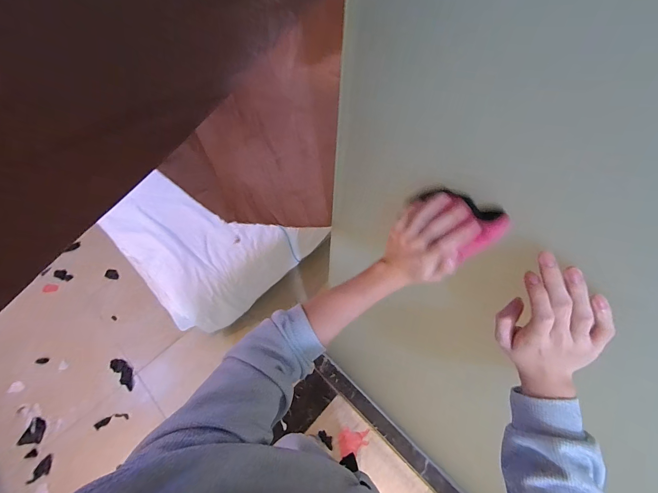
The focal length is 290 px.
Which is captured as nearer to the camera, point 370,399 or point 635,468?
point 635,468

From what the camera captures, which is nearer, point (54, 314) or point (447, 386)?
point (447, 386)

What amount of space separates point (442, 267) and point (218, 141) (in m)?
0.328

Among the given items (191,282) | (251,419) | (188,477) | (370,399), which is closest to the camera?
(188,477)

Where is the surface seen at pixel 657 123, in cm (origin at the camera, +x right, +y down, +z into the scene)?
(61.5, -23.0, 55.2)

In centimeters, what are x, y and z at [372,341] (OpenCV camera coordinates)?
(20.3, 43.7, 136.3)

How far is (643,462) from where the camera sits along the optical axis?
0.707 meters

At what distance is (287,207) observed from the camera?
1.683 ft

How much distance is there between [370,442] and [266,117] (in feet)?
4.530

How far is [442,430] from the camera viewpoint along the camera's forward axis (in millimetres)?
1198

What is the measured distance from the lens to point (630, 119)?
0.583 m

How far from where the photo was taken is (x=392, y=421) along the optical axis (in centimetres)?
129.3

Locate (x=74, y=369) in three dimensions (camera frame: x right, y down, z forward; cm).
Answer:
(-114.8, 55.3, 132.9)

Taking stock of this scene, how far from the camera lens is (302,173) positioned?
53.8 cm

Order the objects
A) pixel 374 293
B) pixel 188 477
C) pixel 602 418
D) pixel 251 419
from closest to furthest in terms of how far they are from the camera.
pixel 188 477 < pixel 251 419 < pixel 374 293 < pixel 602 418

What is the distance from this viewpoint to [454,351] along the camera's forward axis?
1.191 meters

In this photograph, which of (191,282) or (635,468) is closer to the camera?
(635,468)

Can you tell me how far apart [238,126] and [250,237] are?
0.904 meters

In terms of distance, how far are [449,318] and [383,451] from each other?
65.0cm

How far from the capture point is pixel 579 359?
0.308 m

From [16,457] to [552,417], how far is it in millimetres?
1742

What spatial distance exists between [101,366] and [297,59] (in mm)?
1576

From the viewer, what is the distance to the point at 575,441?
1.030ft
